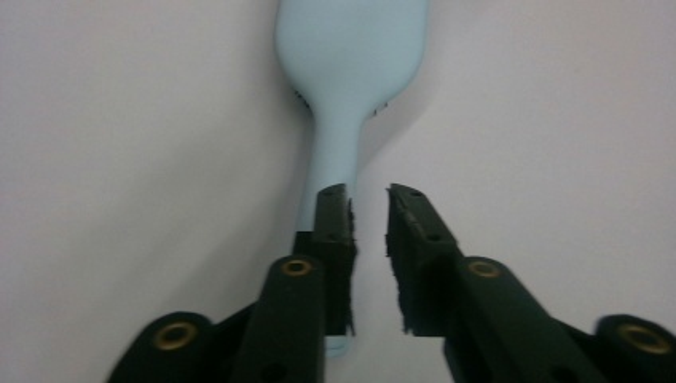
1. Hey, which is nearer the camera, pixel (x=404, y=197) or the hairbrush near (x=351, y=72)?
pixel (x=404, y=197)
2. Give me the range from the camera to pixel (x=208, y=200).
17 cm
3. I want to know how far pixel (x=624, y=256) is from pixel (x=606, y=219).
2 cm
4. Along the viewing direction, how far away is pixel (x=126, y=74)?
19 cm
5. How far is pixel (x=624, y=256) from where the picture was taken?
17 cm
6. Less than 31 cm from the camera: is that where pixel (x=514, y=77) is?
yes
